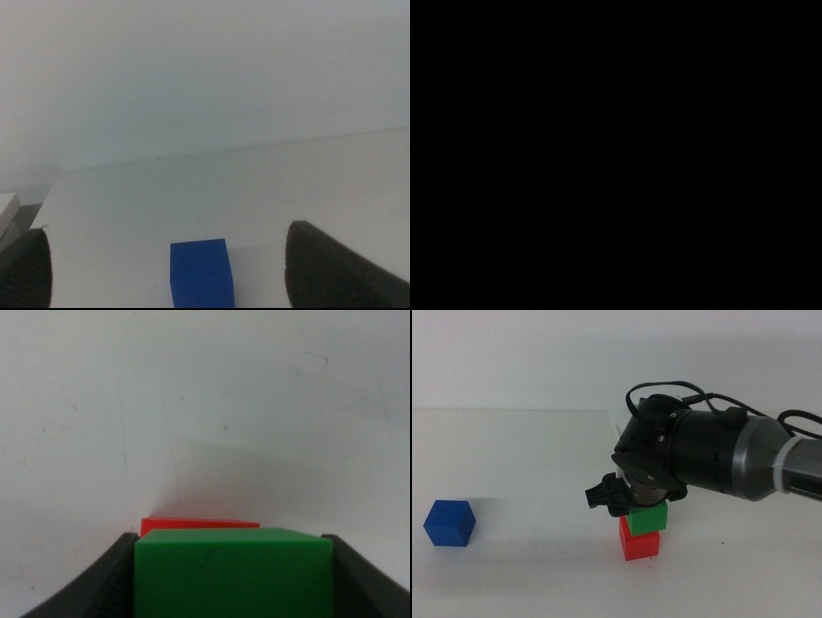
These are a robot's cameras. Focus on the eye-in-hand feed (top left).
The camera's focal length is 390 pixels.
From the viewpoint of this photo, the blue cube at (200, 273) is 12.5 inches away.
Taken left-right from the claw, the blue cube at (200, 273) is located 1.3 inches to the right.
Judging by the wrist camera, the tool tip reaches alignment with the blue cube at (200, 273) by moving down.
